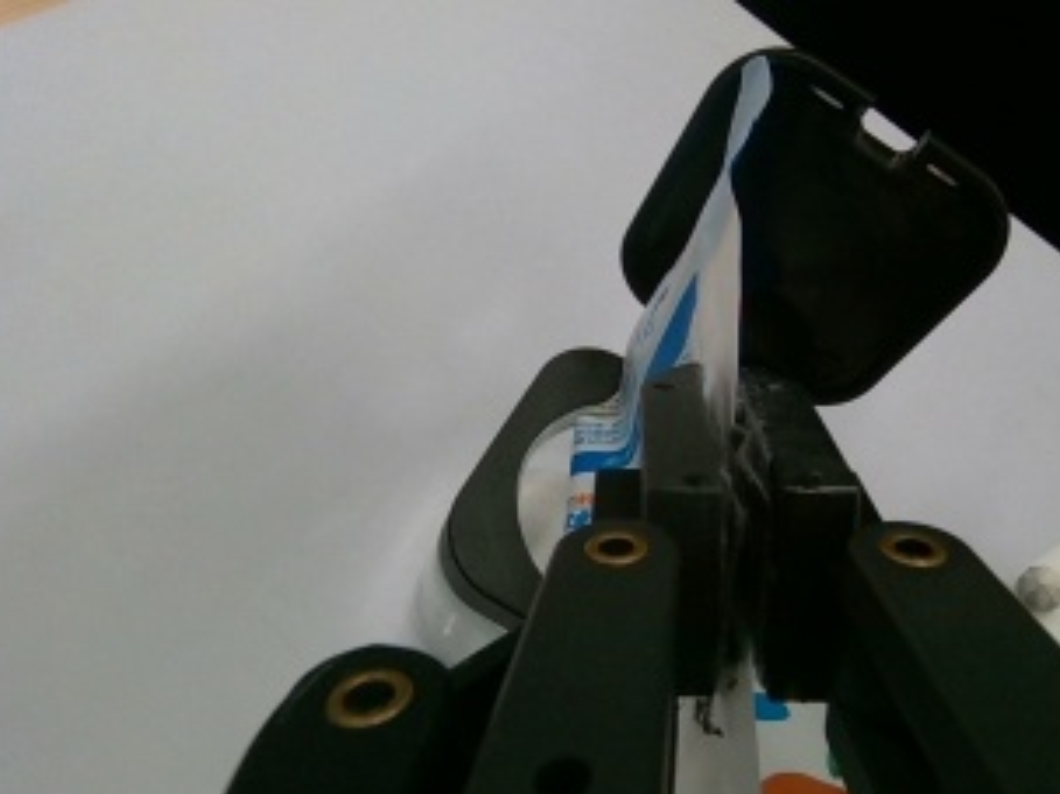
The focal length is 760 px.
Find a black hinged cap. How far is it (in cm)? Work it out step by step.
Pixel: (872, 222)
Edges: (676, 147), (942, 315)
Span in pixels = sqrt((942 - 676)**2 + (315 - 147)**2) = 315 px
Actual span ~ 7.1 cm
Depth = focal length * actual span / span in pixels = 760 * 7.1 / 315 = 17.1 cm
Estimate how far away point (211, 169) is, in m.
0.277
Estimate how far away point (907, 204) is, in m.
0.162
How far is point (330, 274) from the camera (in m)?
0.275
